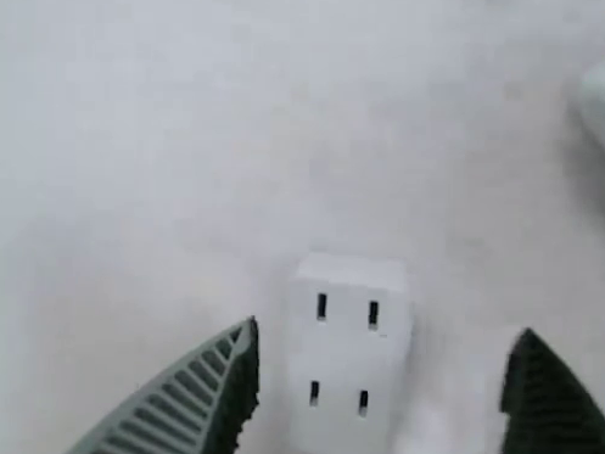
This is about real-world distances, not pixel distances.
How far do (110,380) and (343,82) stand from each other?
111 mm

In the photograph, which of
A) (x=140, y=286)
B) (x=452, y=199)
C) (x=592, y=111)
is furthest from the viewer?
(x=140, y=286)

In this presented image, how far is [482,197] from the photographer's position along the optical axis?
0.439 ft

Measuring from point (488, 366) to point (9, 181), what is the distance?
0.475ft

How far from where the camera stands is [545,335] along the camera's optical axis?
136mm

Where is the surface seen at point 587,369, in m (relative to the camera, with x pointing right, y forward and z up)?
(0.069, 0.135, -0.035)

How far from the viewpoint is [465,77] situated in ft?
0.427

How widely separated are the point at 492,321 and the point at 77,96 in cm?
12.6

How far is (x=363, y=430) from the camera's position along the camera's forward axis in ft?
0.432

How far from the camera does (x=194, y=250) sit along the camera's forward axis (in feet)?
0.502

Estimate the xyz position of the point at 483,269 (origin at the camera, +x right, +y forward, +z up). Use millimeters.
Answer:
(45, 136, -11)

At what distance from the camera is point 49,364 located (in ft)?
0.557

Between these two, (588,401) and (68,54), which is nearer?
(588,401)

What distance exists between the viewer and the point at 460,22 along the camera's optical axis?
128mm

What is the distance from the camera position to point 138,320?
0.161 metres

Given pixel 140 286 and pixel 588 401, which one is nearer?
pixel 588 401

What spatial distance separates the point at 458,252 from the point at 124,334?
0.322 feet

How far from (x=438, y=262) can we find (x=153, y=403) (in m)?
0.076

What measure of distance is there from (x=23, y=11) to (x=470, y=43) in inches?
4.70

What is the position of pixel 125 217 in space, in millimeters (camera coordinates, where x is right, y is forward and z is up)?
(-50, 156, 3)

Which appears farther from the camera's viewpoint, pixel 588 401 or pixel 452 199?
pixel 452 199

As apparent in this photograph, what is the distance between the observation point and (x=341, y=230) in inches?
5.62

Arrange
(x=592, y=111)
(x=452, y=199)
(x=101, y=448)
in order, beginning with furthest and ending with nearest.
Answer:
(x=452, y=199) → (x=592, y=111) → (x=101, y=448)
